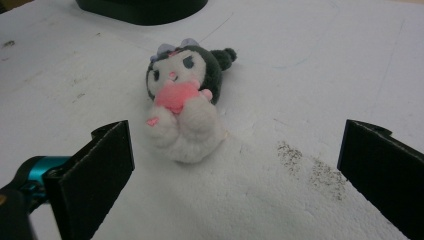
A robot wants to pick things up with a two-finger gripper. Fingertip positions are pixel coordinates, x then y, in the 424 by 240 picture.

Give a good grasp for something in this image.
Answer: [[136, 104], [237, 85]]

